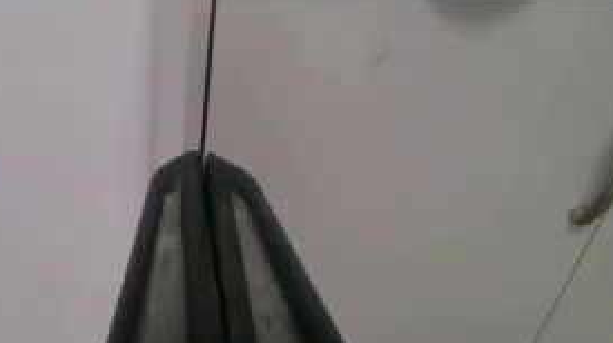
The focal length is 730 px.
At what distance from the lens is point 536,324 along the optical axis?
0.497 m

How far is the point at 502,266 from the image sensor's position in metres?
0.453

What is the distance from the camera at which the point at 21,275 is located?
707mm

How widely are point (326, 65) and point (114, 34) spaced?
0.298 meters

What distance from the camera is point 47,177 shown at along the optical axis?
0.642 metres

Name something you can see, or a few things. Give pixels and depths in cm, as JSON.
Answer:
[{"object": "cabinet", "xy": [413, 246], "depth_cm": 42.5}]

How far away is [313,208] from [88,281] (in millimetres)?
425

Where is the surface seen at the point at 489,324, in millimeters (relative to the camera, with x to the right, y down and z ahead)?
(110, 96, 487)

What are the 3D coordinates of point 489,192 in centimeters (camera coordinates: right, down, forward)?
(9.2, 1.2, 41.3)

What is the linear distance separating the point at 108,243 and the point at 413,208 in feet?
1.293

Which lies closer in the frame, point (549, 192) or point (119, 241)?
point (549, 192)

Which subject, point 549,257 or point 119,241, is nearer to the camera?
point 549,257

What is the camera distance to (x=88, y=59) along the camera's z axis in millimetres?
584

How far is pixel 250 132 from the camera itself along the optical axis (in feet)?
1.142

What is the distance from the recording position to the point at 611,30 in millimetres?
367

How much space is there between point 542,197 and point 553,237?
35mm

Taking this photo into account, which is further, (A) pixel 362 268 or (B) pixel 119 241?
(B) pixel 119 241

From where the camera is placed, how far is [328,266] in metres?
0.419
